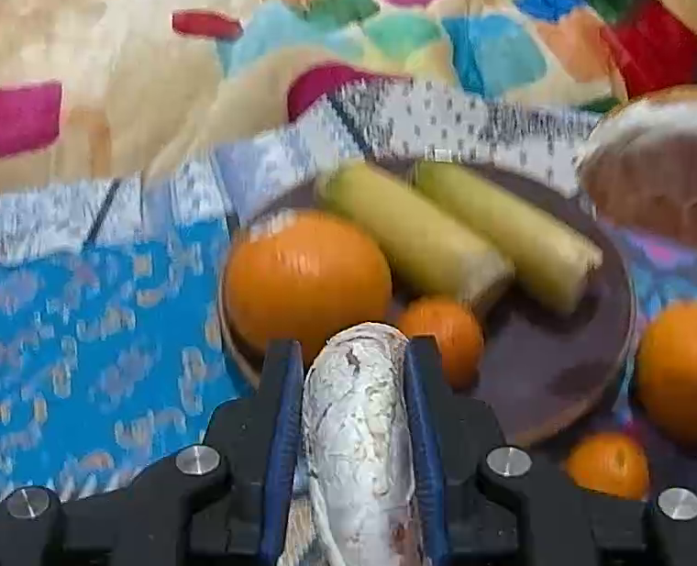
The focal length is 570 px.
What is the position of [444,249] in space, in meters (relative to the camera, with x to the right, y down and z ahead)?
(0.042, -0.014, 0.243)

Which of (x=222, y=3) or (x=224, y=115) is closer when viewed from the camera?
(x=224, y=115)

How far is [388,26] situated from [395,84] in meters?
0.17

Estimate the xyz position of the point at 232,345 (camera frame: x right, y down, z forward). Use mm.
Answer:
(-47, 26, 228)

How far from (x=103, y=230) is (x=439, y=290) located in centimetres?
27.9

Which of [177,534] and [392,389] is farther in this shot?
[392,389]

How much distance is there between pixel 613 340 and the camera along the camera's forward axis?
22.4 centimetres

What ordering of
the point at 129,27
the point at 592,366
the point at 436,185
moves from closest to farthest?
the point at 592,366 < the point at 436,185 < the point at 129,27

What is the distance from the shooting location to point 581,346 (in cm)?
23.3

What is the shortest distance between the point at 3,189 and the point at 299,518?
0.42 m

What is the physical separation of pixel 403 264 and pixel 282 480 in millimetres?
178

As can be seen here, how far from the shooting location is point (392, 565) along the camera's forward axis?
93 millimetres

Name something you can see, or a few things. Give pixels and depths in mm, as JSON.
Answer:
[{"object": "curved wedge", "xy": [369, 492], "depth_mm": 99}, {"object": "patterned bedsheet", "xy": [34, 345], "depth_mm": 250}, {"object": "round dark plate", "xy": [547, 363], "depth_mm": 233}]

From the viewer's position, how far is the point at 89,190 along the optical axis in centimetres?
41.5

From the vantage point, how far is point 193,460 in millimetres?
82

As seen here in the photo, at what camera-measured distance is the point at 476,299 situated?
0.23 m

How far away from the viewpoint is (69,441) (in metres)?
0.22

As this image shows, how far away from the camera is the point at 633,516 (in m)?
0.07
